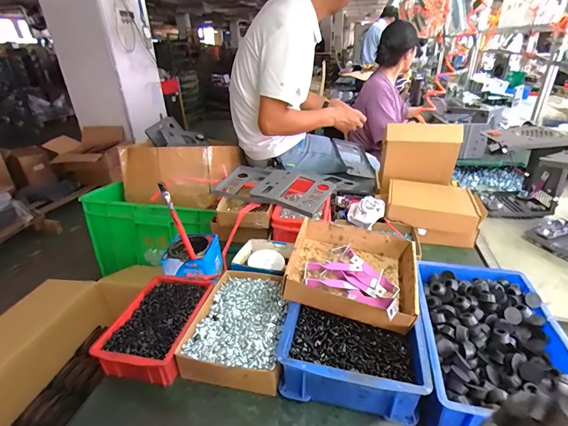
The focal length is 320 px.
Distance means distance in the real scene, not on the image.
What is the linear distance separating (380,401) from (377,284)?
187 mm

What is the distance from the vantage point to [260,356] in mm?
488

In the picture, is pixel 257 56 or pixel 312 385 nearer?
pixel 312 385

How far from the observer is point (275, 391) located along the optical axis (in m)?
0.488

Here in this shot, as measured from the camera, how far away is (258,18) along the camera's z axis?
3.450 ft

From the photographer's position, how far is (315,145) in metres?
1.259

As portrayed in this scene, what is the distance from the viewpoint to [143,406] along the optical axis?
481mm

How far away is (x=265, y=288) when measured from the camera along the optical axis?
644 millimetres

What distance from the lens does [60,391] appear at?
77.9 centimetres

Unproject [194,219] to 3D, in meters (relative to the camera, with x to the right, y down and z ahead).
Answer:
(-0.292, 0.021, 1.053)

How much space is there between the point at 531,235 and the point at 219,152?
3.324 feet

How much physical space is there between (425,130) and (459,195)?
0.219m

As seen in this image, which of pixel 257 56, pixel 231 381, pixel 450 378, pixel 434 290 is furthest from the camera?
pixel 257 56

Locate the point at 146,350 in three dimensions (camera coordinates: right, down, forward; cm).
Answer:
(-21.6, 21.6, 51.1)

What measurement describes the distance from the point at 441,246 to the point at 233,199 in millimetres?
568

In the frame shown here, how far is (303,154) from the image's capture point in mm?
1243

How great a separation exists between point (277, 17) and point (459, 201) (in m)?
0.740

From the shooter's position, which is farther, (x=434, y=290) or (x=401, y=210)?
(x=401, y=210)

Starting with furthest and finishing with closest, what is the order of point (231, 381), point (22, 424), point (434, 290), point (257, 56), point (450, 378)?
1. point (257, 56)
2. point (22, 424)
3. point (434, 290)
4. point (231, 381)
5. point (450, 378)

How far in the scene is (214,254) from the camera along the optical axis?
699 millimetres

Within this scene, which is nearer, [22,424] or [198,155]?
[22,424]

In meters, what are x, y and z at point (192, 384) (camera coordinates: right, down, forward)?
(-0.145, 0.271, 0.512)

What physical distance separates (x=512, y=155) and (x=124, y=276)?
1679mm
